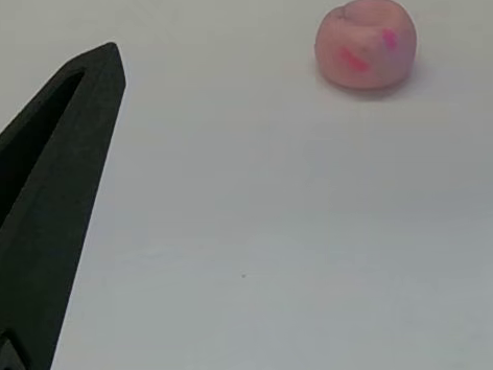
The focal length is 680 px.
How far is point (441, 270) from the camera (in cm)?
32.0
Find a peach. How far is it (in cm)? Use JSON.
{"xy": [365, 42], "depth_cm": 39.2}
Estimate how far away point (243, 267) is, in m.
0.323
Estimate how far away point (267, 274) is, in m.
0.320
